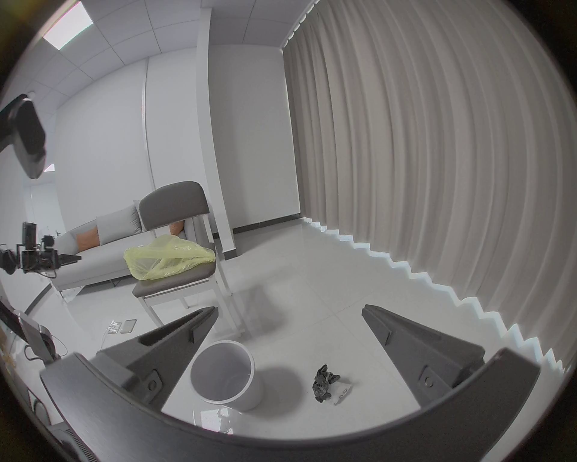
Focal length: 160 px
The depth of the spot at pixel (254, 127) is 1.87 metres.
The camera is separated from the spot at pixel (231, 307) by 0.92 metres.
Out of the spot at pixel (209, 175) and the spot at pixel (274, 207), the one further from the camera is the spot at pixel (274, 207).
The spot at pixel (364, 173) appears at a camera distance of 1.21 metres.
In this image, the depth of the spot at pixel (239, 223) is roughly 2.21 metres.
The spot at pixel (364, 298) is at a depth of 0.85 metres.
